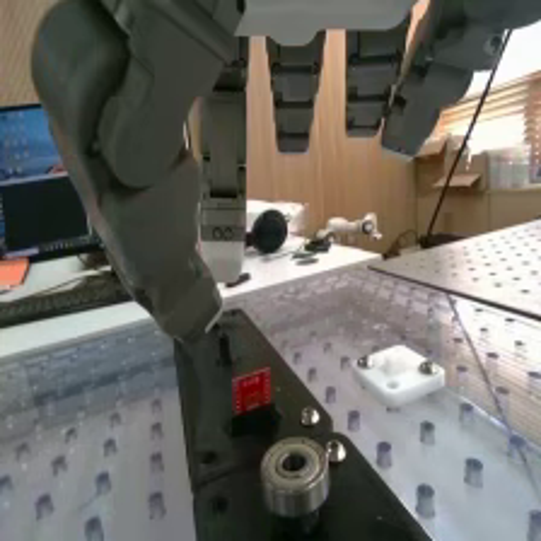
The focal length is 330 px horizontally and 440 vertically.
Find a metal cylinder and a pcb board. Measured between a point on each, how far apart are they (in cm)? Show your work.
Metal cylinder: pixel (295, 479), depth ≈ 10.8 cm
Pcb board: pixel (252, 390), depth ≈ 16.3 cm
Offset across the image ≈ 1.9 cm
Depth offset = 16.3 - 10.8 = 5.5 cm
Total distance = √(offset across the image² + depth offset²) = √(1.9² + 5.5²) = 5.8 cm
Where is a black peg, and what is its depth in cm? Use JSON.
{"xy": [225, 348], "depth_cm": 22.9}
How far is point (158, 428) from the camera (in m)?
0.19
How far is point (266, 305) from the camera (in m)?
0.36
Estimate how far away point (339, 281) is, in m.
0.40
